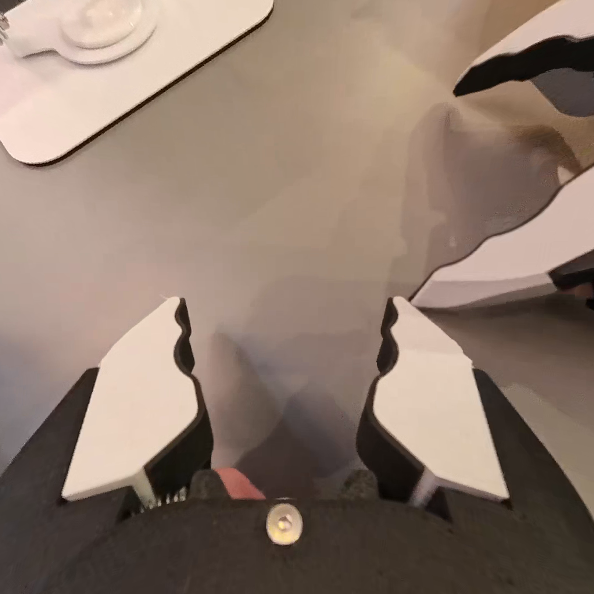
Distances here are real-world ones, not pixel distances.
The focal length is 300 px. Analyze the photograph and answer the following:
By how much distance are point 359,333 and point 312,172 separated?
0.105 m

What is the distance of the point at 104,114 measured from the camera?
213 millimetres

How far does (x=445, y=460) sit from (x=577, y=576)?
0.90 inches

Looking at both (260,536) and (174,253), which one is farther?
(174,253)

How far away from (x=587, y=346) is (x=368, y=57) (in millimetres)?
221

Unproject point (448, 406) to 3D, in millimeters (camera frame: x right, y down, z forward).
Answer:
(38, 28, 74)

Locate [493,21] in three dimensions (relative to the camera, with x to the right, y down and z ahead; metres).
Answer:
(0.132, -0.185, 0.221)

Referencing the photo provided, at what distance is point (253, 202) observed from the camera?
0.609ft

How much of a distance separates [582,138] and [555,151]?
1.8cm

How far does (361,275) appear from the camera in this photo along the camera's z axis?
165 mm

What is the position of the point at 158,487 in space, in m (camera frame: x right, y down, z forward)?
(-0.030, 0.041, 0.060)

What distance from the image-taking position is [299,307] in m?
0.161

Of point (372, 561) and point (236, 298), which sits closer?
point (372, 561)

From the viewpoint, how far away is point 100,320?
165 millimetres

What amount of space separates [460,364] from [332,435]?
7.6 cm

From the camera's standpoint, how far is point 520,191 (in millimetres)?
176

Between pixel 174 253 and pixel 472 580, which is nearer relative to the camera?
pixel 472 580

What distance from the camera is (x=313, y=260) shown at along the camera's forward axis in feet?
0.558

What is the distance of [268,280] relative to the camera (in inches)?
6.60

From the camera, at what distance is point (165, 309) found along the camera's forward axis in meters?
0.110

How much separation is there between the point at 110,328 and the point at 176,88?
17.9 cm
